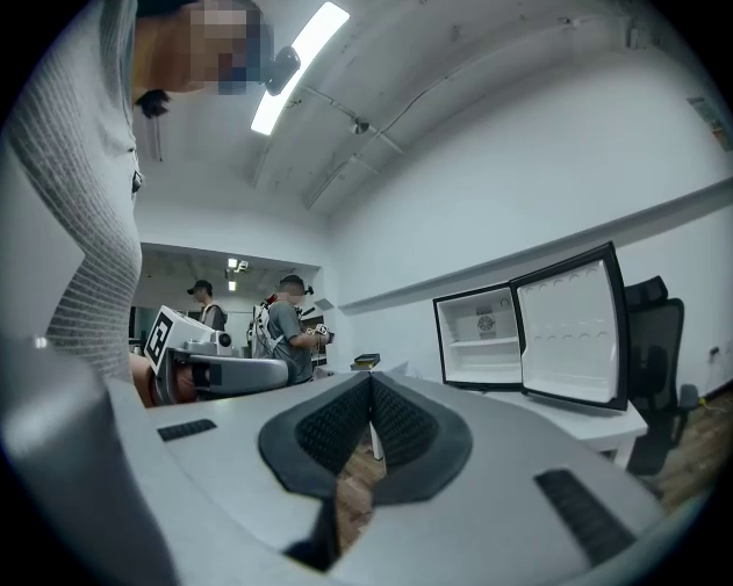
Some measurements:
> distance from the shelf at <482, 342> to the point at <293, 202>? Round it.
3.0 meters
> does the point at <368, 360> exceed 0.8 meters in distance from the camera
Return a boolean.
true
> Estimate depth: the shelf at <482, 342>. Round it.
0.8 meters
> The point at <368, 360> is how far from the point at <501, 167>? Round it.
2.0 meters
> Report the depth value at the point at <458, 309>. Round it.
1.0 meters
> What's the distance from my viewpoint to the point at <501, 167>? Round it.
1.0 meters
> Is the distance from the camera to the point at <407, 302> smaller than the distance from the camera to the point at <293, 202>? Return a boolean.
true
